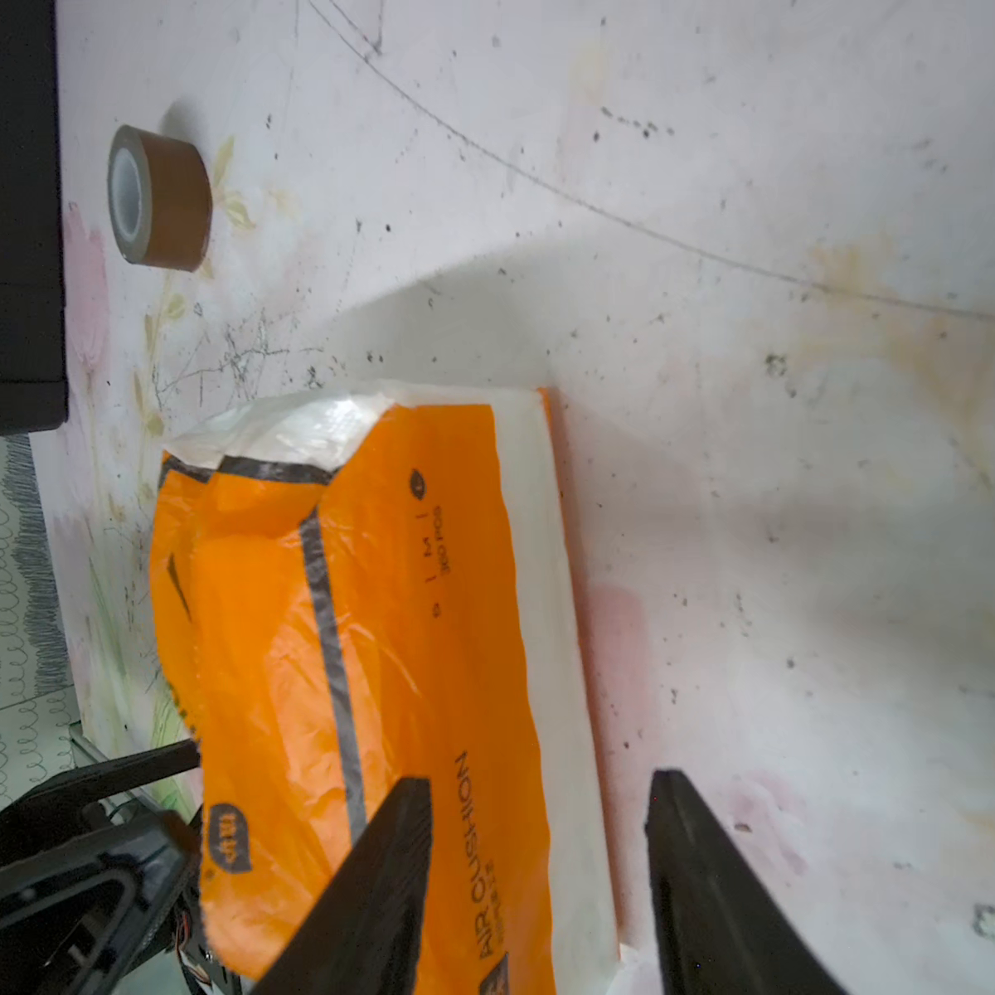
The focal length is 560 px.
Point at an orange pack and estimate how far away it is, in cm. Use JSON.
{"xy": [361, 565], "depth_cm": 10.7}
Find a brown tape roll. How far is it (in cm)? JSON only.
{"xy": [157, 167], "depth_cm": 24.6}
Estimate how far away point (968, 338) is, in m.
0.099
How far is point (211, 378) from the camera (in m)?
0.288
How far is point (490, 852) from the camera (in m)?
0.120
